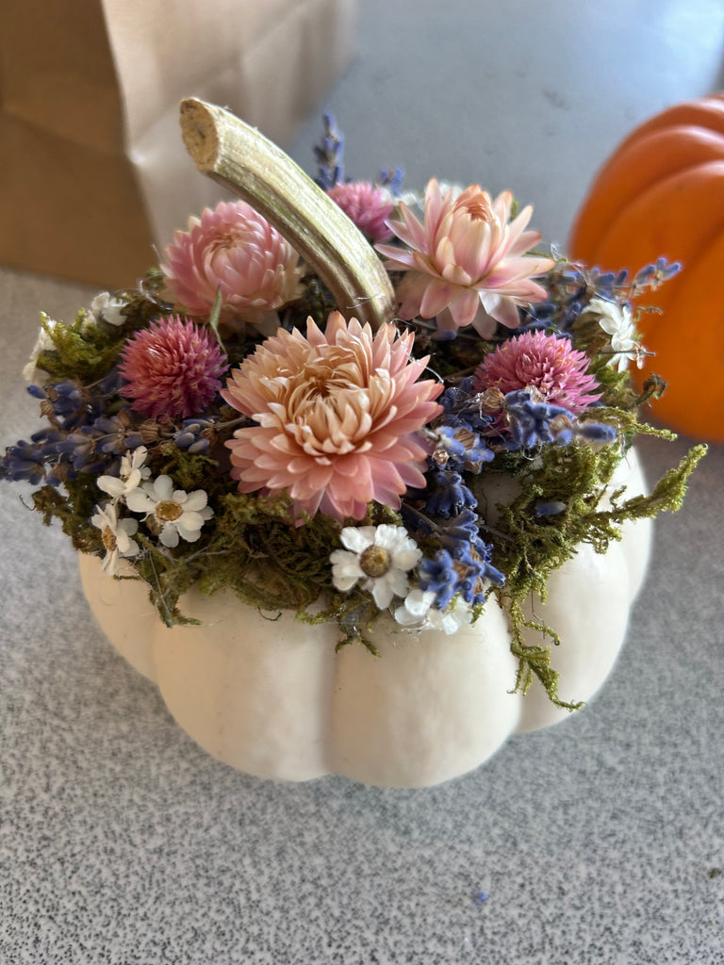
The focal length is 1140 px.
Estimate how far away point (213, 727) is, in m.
0.219
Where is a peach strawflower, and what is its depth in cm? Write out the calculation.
Location: (332, 417)
Edge pixels: (228, 443), (440, 389)
Size in the image = sqrt((440 - 228)**2 + (443 - 389)**2) = 219 px
Actual size ~ 3.5 cm
Depth = focal length * actual size / size in the image = 1140 * 3.5 / 219 = 18.2 cm
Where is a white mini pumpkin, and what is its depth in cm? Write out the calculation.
Location: (358, 690)
Edge pixels: (161, 690), (620, 644)
Size in the image = sqrt((620 - 161)**2 + (690 - 644)**2) = 461 px
Actual size ~ 8.7 cm
Depth = focal length * actual size / size in the image = 1140 * 8.7 / 461 = 21.5 cm
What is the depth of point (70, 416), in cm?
20.4
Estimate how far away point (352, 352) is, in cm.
18.2
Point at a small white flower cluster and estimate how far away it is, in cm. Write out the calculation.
Location: (391, 576)
Edge pixels: (339, 534), (457, 629)
Size in the image = sqrt((457 - 339)**2 + (629 - 534)**2) = 151 px
Actual size ~ 2.4 cm
Depth = focal length * actual size / size in the image = 1140 * 2.4 / 151 = 18.1 cm
